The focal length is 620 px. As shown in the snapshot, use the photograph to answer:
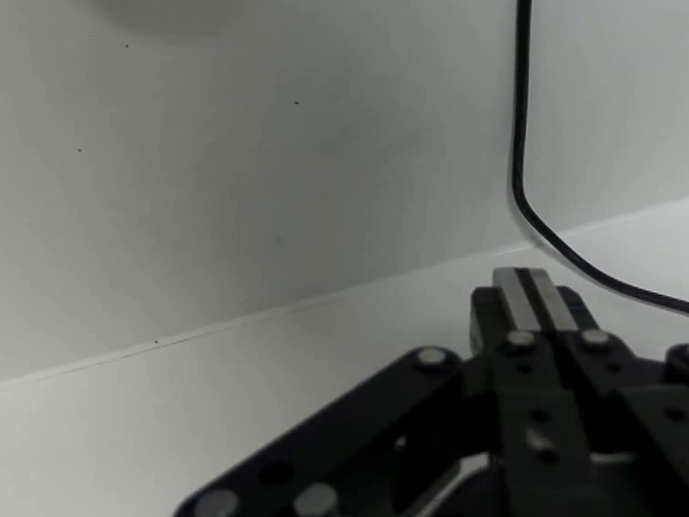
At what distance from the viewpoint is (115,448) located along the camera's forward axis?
0.44 metres

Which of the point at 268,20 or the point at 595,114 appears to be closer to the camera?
the point at 268,20

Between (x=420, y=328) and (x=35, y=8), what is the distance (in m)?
0.28

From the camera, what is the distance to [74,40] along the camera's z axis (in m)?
0.32

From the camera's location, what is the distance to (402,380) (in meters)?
0.11

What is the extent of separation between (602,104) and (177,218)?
26.8 centimetres

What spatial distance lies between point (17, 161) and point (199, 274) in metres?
0.13

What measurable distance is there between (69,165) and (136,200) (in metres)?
0.04

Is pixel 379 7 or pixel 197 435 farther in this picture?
pixel 197 435

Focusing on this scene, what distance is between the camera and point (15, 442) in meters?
0.47

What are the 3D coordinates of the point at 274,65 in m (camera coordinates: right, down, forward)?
(-0.036, -0.102, 0.327)

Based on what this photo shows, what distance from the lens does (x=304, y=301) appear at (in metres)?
0.46

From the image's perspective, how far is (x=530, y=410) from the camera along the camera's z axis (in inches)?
3.78

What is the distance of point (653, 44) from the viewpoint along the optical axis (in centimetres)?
32.8

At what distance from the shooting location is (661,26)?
12.62 inches

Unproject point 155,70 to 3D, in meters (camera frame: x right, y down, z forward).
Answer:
(-0.096, -0.097, 0.328)

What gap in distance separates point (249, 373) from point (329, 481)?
35.7 centimetres

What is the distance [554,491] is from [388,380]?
0.04 meters

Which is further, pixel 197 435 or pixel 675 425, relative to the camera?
pixel 197 435

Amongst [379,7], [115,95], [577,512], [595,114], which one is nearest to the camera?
[577,512]

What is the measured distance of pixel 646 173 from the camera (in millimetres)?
393

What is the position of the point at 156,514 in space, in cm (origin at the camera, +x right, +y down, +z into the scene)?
(-11.2, 15.5, 39.5)

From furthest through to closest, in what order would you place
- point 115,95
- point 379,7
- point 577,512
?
point 115,95, point 379,7, point 577,512
